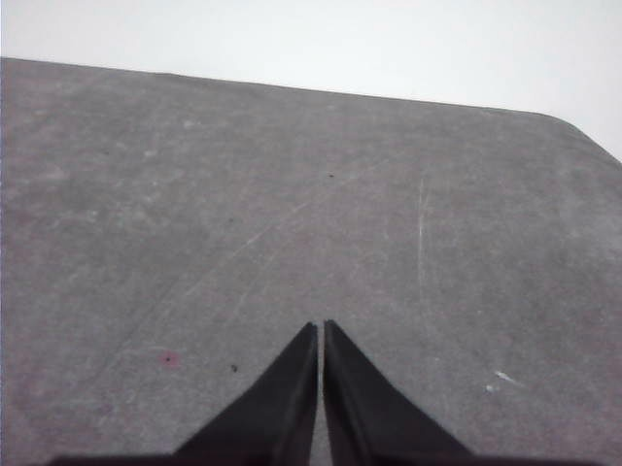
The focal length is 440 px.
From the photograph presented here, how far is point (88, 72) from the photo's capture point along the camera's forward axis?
637 millimetres

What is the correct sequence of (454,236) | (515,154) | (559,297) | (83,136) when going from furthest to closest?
(515,154)
(83,136)
(454,236)
(559,297)

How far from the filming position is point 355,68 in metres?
0.655

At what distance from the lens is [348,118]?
1.945ft

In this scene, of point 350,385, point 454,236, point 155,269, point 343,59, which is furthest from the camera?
point 343,59

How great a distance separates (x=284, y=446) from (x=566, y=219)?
1.419ft

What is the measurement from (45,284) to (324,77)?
0.499 m

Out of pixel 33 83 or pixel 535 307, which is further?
pixel 33 83

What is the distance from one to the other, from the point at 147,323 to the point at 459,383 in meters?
0.187

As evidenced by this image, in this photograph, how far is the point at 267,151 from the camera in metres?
0.482

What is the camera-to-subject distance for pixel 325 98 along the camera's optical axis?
653 millimetres

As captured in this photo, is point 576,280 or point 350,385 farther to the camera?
point 576,280

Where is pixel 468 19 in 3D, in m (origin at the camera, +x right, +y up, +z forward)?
(0.208, 0.296, 0.616)

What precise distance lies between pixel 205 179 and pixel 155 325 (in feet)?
0.612

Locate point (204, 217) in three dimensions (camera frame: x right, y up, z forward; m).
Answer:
(-0.095, 0.011, 0.364)

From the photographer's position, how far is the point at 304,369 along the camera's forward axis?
0.311ft

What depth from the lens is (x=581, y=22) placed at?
611mm

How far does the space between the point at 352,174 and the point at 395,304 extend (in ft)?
0.630

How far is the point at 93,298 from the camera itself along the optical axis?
0.277 metres

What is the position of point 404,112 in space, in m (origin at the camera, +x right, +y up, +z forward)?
(0.124, 0.174, 0.640)

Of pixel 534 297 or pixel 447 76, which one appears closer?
pixel 534 297

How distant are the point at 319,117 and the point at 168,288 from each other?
36.3 centimetres

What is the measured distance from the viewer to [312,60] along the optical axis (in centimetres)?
65.1
